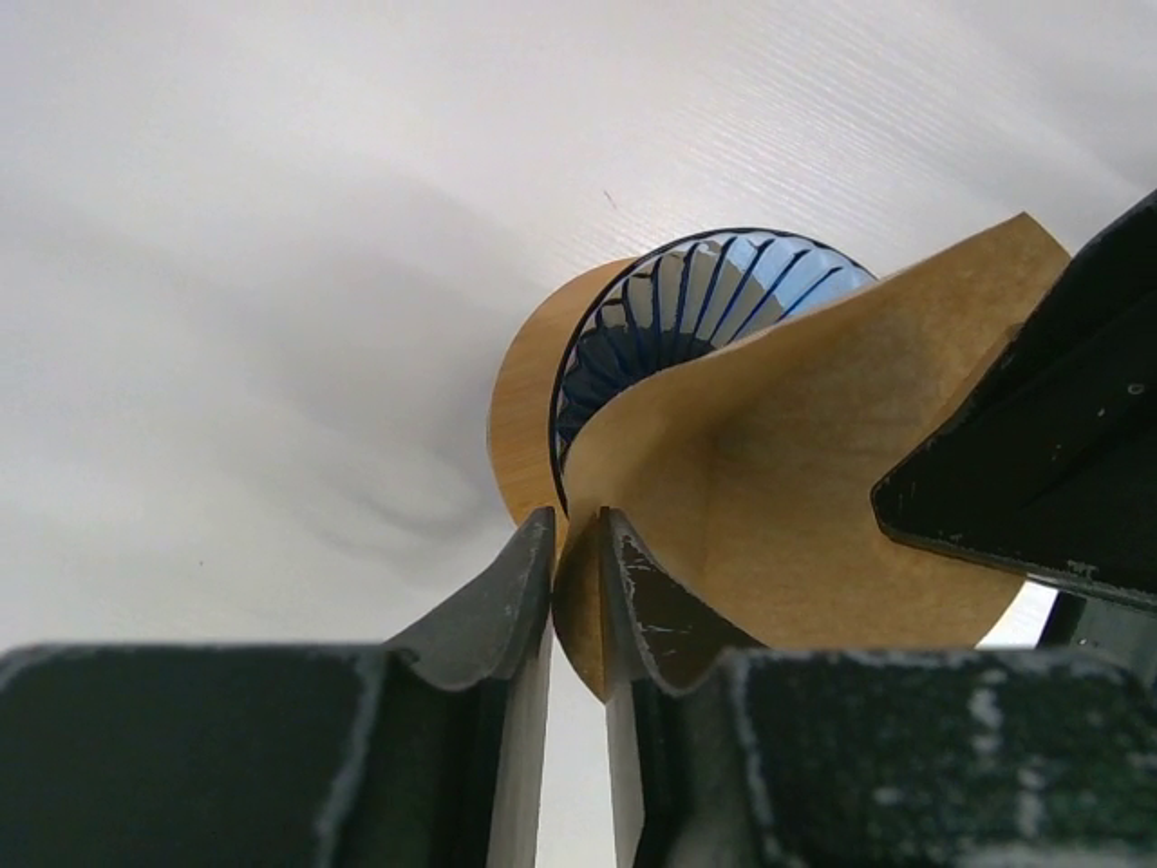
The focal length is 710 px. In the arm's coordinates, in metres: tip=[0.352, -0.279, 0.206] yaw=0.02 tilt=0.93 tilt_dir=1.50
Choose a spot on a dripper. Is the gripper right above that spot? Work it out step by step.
Dripper: at (696, 299)
Where the gripper would land: (575, 523)
Offset right in the picture ~ 0.032 m
Offset up in the picture ~ 0.053 m
Picture right, in the arm's axes = (cos(yaw), sin(yaw)) = (cos(0.02), sin(0.02)) = (1.000, 0.020)
Picture up, in the arm's axes = (-sin(yaw), cos(yaw)) = (-0.020, 1.000)
Move = offset right * picture right + offset up * picture up = 0.032 * (1.000, 0.020) + 0.053 * (-0.020, 1.000) = (0.031, 0.054) m
Target = tip + move = (0.352, -0.279) + (0.031, 0.054) = (0.383, -0.225) m
Distance to move = sqrt(0.031**2 + 0.054**2) = 0.062 m
Lined up (within 0.02 m)? 0.062 >= 0.02, so no
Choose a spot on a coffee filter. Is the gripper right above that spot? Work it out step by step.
Coffee filter: at (814, 490)
Where the gripper would land: (575, 523)
Offset right in the picture ~ 0.053 m
Offset up in the picture ~ 0.006 m
Picture right, in the arm's axes = (cos(yaw), sin(yaw)) = (cos(0.02), sin(0.02)) = (1.000, 0.020)
Picture up, in the arm's axes = (-sin(yaw), cos(yaw)) = (-0.020, 1.000)
Move = offset right * picture right + offset up * picture up = 0.053 * (1.000, 0.020) + 0.006 * (-0.020, 1.000) = (0.053, 0.007) m
Target = tip + move = (0.352, -0.279) + (0.053, 0.007) = (0.405, -0.272) m
Distance to move = sqrt(0.053**2 + 0.007**2) = 0.053 m
Lined up (within 0.02 m)? 0.053 >= 0.02, so no
